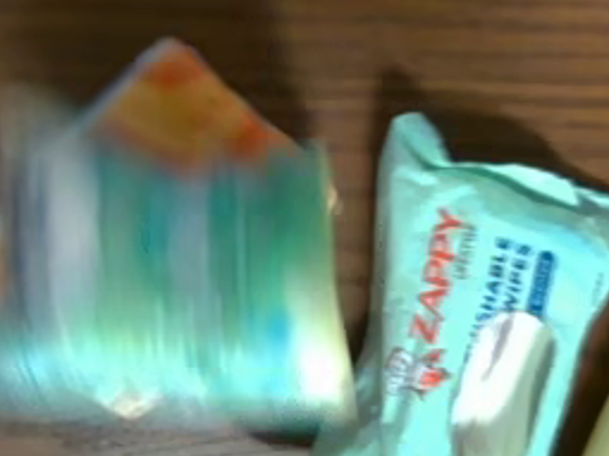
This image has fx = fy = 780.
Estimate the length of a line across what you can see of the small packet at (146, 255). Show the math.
Actual span: about 7.9 cm
Edges: (141, 415), (153, 50)
Span in pixels = sqrt((153 - 141)^2 + (415 - 50)^2) = 365 px
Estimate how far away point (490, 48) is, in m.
0.213
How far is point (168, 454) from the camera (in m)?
0.215
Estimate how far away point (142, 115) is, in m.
0.163
